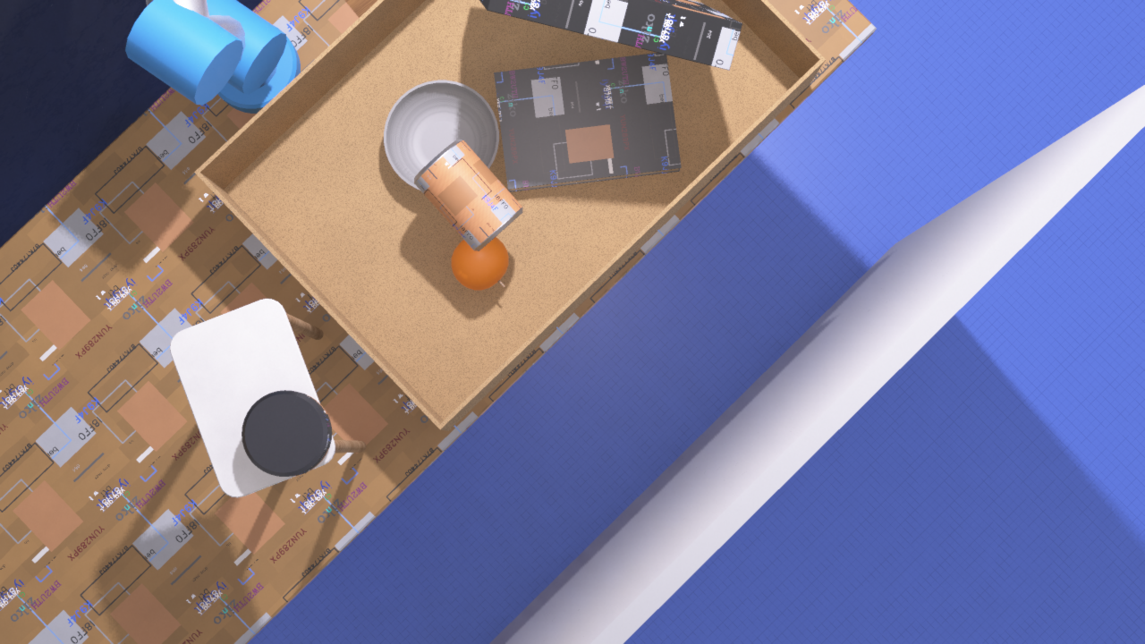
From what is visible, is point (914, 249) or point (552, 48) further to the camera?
point (914, 249)

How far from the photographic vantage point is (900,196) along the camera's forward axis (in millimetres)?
2616

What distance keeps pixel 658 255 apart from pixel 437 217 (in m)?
0.816

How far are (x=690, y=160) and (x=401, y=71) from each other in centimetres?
36.4

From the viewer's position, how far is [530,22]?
73.67 inches

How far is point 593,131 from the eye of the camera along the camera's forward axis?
1.838 m

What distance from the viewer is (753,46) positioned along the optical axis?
6.131ft

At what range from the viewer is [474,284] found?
1795 mm

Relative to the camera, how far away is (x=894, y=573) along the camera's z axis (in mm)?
2565

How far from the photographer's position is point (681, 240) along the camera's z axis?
2610 millimetres

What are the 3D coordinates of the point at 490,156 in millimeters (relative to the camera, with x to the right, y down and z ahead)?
(-97, -195, 1829)

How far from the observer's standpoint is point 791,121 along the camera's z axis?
2626 mm

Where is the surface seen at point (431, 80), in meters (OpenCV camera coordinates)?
(-0.169, -0.291, 1.866)

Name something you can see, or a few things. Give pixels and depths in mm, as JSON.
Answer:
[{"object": "can", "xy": [286, 433], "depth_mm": 1521}]

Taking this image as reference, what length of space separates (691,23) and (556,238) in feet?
1.126

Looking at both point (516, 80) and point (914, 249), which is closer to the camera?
point (516, 80)

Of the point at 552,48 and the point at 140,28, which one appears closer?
the point at 140,28

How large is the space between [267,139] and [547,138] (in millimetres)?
331
